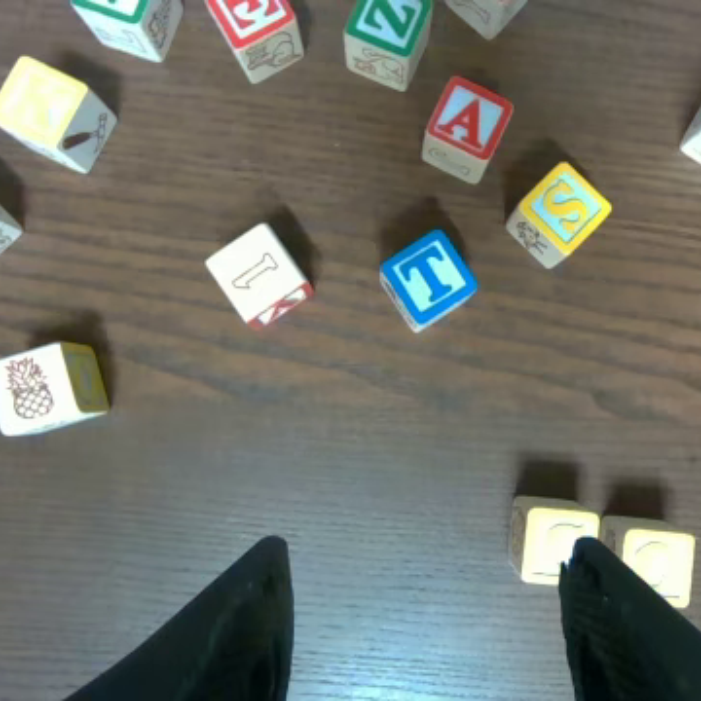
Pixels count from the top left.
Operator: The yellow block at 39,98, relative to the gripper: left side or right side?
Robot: For the yellow block at 39,98, it's left.
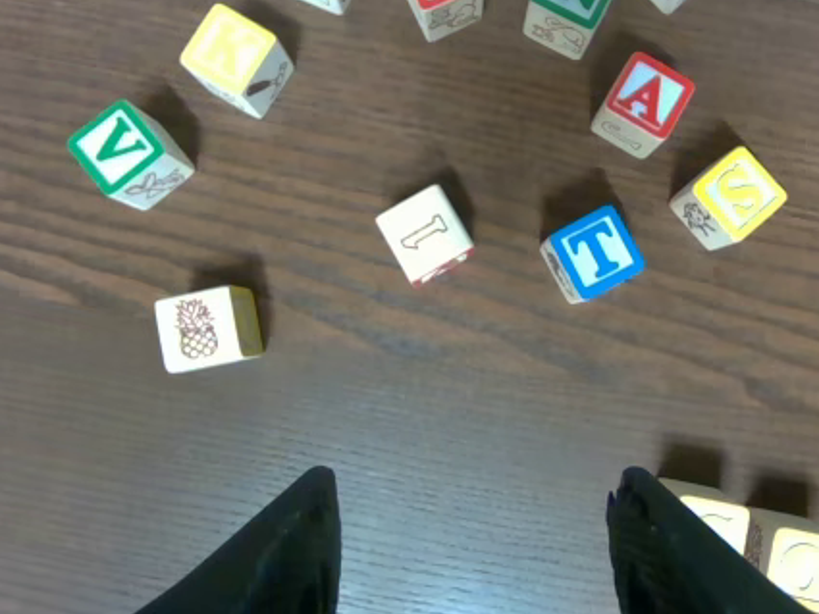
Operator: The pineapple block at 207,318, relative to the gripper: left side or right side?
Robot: For the pineapple block at 207,318, it's left.
